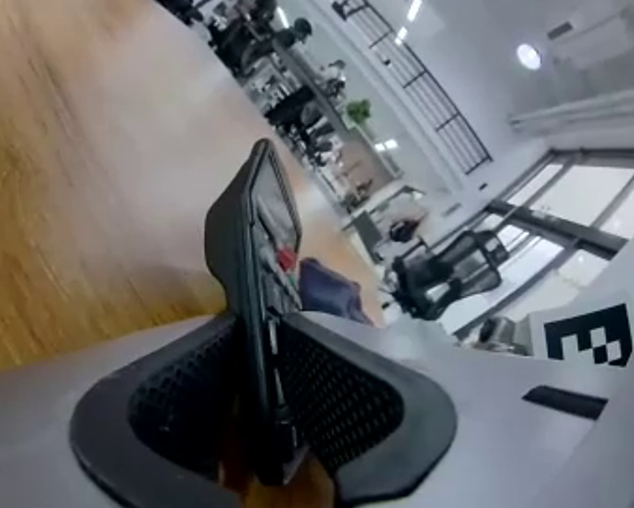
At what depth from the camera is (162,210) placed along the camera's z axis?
0.526ft

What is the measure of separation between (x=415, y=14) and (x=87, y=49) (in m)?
6.97

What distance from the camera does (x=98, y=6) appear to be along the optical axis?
187mm

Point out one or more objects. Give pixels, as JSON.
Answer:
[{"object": "calculator", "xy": [257, 242]}]

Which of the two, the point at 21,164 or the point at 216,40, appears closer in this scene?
the point at 21,164

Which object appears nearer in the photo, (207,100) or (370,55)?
(207,100)

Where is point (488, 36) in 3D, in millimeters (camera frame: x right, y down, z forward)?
(3718, -3980, 4370)

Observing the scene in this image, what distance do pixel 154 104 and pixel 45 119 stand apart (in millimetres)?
146

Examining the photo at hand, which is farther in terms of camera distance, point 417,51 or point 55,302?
point 417,51

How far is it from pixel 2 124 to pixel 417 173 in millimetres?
6735

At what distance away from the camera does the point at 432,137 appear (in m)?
5.80

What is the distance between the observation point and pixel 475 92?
17.897 feet

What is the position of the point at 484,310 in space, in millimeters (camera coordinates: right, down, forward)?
(2172, 798, 3687)

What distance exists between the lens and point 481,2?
3804mm

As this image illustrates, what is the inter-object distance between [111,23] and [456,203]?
6.58m

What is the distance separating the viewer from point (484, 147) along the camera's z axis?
19.565 feet

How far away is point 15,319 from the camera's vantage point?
0.06 metres

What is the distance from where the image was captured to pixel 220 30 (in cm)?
182.6
